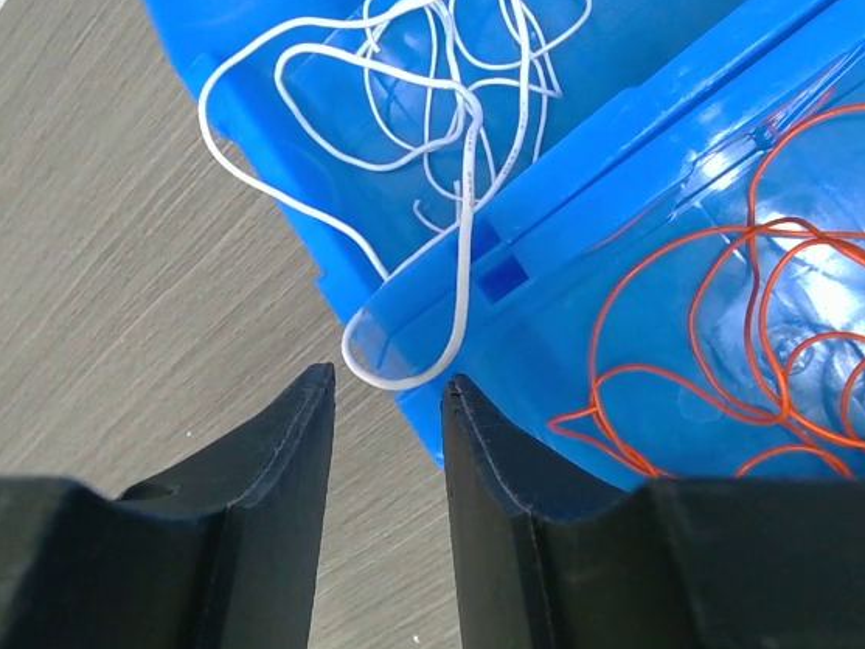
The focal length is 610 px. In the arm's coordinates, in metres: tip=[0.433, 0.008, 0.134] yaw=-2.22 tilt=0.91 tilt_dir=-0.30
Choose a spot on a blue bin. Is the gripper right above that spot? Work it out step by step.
Blue bin: pixel (690, 14)
Going straight down, the gripper lands at: (396, 382)
Offset right in the picture ≈ 0.070 m
Offset up in the picture ≈ 0.125 m
Picture right, in the arm's axes = (cos(yaw), sin(yaw)) = (cos(-2.22), sin(-2.22)) = (-0.605, -0.797)
Picture up, in the arm's axes = (-sin(yaw), cos(yaw)) = (0.797, -0.605)
Move = offset right × picture right + offset up × picture up = 0.070 × (-0.605, -0.797) + 0.125 × (0.797, -0.605) = (0.057, -0.131) m
Target = tip + move = (0.433, 0.008) + (0.057, -0.131) = (0.490, -0.123) m
Distance to move = √(0.057² + (-0.131)²) = 0.143 m
Lined up (within 0.02 m)? 0.143 ≥ 0.02, so no
